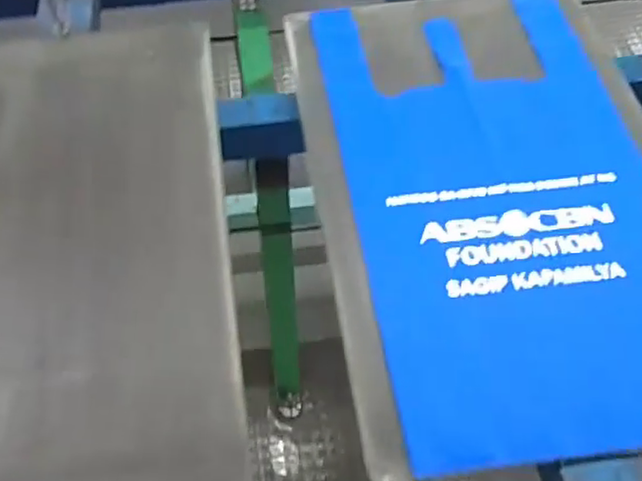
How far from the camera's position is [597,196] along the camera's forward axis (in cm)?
69.2

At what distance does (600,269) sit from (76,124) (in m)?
0.61

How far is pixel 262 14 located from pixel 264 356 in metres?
0.74

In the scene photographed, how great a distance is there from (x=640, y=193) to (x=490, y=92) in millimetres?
200

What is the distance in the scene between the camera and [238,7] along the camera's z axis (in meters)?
1.04

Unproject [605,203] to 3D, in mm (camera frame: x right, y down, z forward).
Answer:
(305, -41, 687)

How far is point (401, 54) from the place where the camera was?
0.81 metres

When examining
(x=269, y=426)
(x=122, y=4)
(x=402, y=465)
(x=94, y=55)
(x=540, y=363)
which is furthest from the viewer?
(x=269, y=426)

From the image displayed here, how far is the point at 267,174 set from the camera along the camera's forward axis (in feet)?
3.04

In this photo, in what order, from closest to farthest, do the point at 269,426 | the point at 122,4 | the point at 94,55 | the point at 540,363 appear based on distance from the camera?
the point at 540,363 < the point at 94,55 < the point at 122,4 < the point at 269,426

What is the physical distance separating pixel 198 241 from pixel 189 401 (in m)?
0.17

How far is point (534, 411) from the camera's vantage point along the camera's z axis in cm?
57.8

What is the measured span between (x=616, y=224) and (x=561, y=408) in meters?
0.22

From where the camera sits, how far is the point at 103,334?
0.59 metres

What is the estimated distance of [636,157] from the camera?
71.7cm

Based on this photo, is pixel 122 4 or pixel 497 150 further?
pixel 122 4

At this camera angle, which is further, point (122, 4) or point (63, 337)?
point (122, 4)

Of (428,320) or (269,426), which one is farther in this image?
(269,426)

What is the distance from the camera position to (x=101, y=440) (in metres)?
0.54

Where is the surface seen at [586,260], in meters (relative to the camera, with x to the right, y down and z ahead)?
(0.270, 0.020, 0.655)

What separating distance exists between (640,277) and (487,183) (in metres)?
0.18

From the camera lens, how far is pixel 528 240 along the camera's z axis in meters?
0.66

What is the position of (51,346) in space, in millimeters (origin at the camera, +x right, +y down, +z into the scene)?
(-258, 101, 575)
